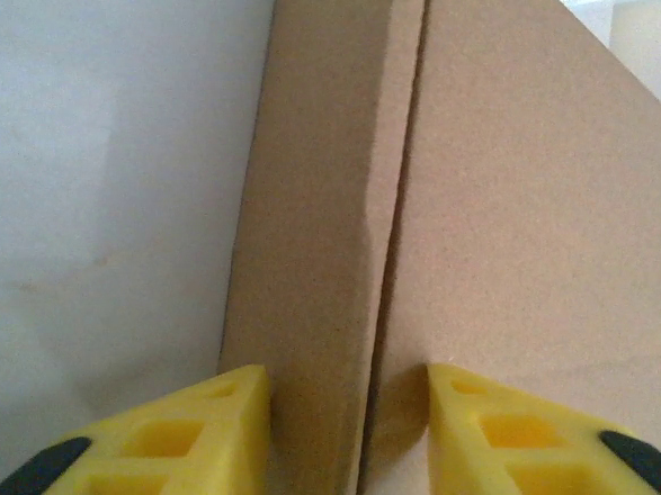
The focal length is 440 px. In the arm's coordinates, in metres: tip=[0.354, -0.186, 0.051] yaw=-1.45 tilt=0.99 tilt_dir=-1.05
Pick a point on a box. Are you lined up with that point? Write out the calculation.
Box: pixel (471, 194)
Spot straight below the gripper: (342, 389)
Offset right in the image: about 0.025 m
Offset up in the image: about 0.040 m
Image right, in the arm's axes = (cos(yaw), sin(yaw)) = (cos(-1.45), sin(-1.45)) = (0.121, -0.993)
Image up, in the arm's axes = (-sin(yaw), cos(yaw)) = (0.993, 0.121)
Move = offset right * image right + offset up * image up = 0.025 * (0.121, -0.993) + 0.040 * (0.993, 0.121) = (0.043, -0.020) m
Target = tip + move = (0.354, -0.186) + (0.043, -0.020) = (0.397, -0.206) m
Length of the move = sqrt(0.043^2 + (-0.020)^2) = 0.047 m
Lined up (within 0.02 m)? 0.047 >= 0.02, so no
